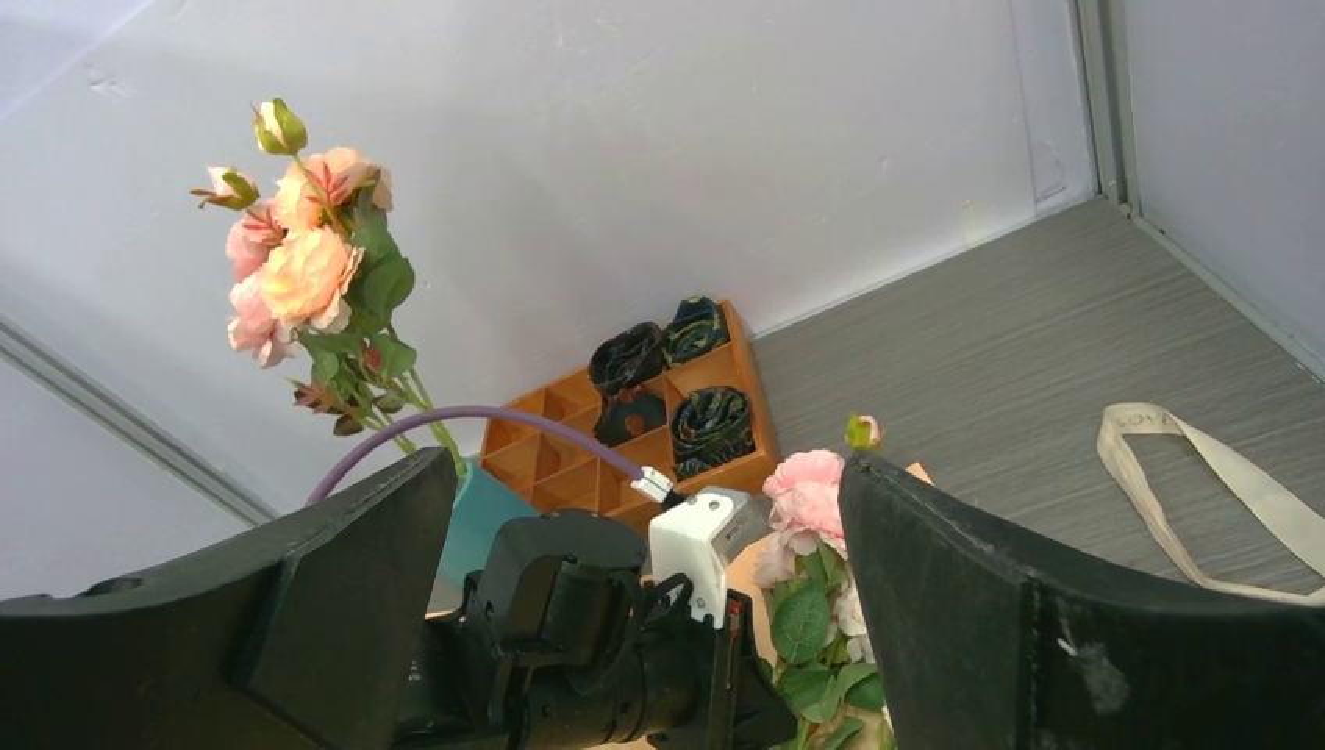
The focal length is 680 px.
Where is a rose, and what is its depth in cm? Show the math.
Pixel: (310, 266)
Edges: (297, 325), (318, 229)
Size in pixels = √((318 − 297)² + (325 − 229)²) = 98 px
Physical size ≈ 6.0 cm
Distance from the camera = focal length × physical size ÷ size in pixels = 680 × 6.0 ÷ 98 = 41.6 cm
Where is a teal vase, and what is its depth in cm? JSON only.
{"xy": [485, 507], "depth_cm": 48.6}
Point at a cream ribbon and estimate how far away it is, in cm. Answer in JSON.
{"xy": [1289, 519], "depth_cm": 40.3}
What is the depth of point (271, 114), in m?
0.392
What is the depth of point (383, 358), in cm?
45.7
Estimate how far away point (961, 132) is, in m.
0.665
